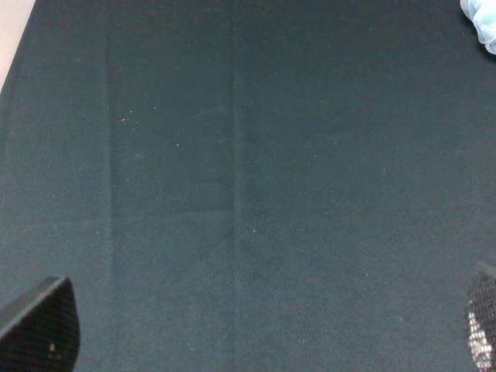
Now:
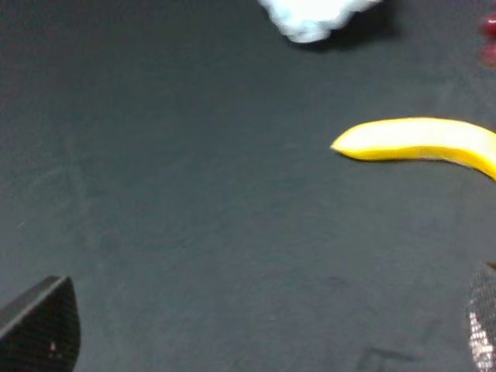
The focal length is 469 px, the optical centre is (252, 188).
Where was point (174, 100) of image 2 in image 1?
[352, 77]
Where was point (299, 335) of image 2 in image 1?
[422, 346]
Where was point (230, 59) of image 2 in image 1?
[420, 54]
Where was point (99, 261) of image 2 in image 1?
[238, 201]
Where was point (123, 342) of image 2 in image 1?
[239, 283]
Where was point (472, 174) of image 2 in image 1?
out of view
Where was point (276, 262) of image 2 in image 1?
[416, 263]
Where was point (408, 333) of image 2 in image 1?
out of view
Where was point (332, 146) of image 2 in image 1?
out of view
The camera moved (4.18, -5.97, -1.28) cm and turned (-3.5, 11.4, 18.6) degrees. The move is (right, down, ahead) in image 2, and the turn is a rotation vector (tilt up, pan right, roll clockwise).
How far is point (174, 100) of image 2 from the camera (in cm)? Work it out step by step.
Match in image 1: (352, 77)
Lens distortion: small
Corrected for the turn = (352, 77) rotated by (3.5, -11.4, -18.6) degrees = (215, 37)
Shift in y = 37 - 100 = -63 px
Pixels from centre = 37 - 188 = -151 px
Depth = (focal length * move down - pixels from centre * move ahead) / shift = (469 * (-5.97) - (-151) * (-1.28)) / (-63) = (-2799.93 - 193.28) / (-63) = -2993.21 / (-63) = 47.5 cm
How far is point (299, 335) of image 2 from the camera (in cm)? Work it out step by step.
Match in image 1: (422, 346)
Lens distortion: small
Corrected for the turn = (422, 346) rotated by (3.5, -11.4, -18.6) degrees = (355, 264)
Shift in y = 264 - 335 = -71 px
Pixels from centre = 264 - 188 = 76 px
Depth = (focal length * move down - pixels from centre * move ahead) / shift = (469 * (-5.97) - 76 * (-1.28)) / (-71) = (-2799.93 - (-97.28)) / (-71) = -2702.65 / (-71) = 38.1 cm
